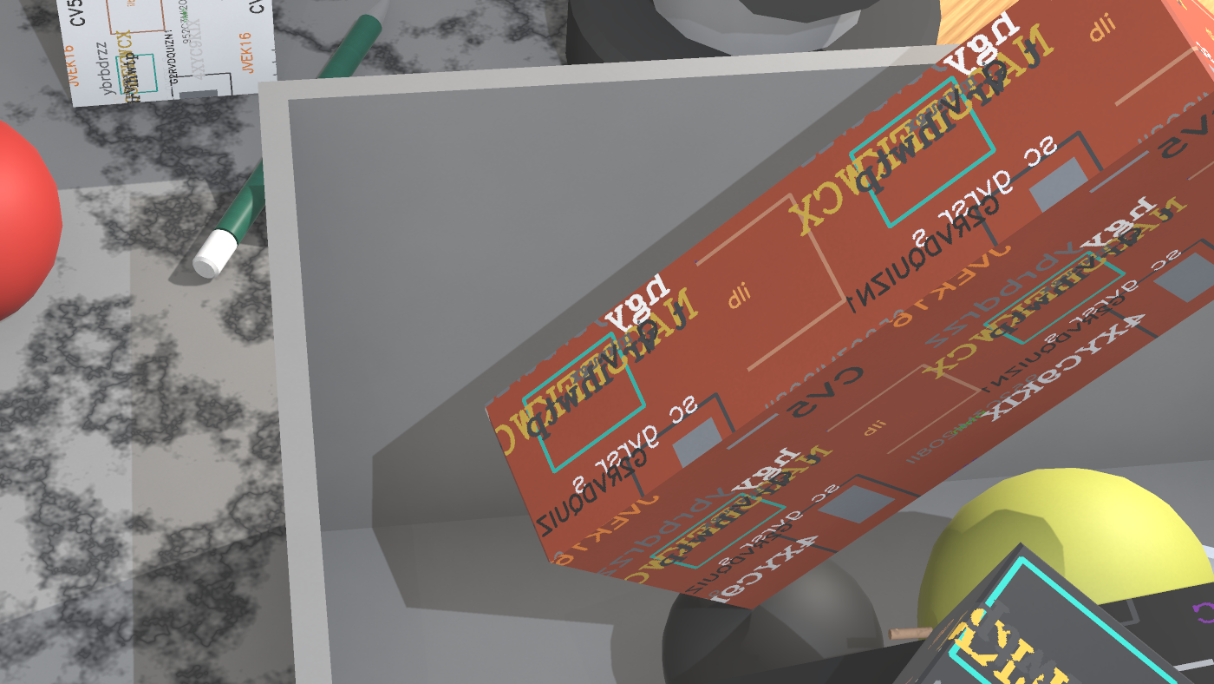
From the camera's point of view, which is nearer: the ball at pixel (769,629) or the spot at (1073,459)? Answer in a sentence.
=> That's the ball at pixel (769,629).
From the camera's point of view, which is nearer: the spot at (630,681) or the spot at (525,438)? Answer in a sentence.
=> That's the spot at (525,438).
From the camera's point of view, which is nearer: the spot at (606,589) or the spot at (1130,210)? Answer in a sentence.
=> That's the spot at (1130,210).
